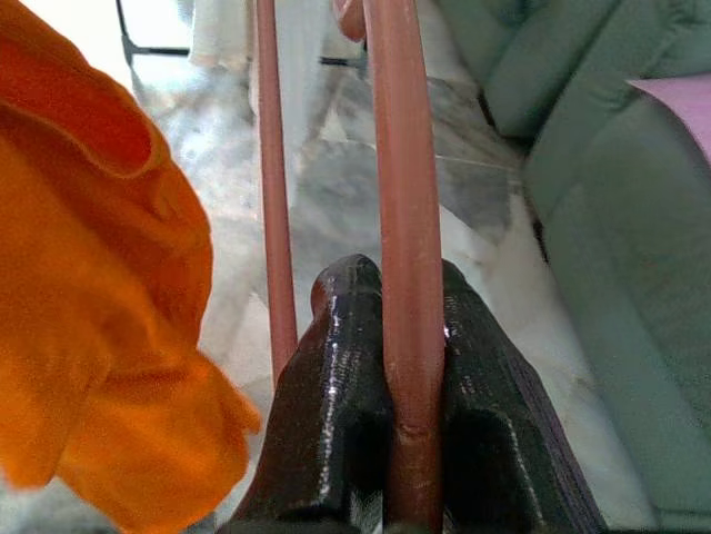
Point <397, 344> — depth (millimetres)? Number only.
62
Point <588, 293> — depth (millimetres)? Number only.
802
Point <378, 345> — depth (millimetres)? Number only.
65
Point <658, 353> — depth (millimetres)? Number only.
670
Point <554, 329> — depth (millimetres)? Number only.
881
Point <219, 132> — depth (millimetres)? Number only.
963
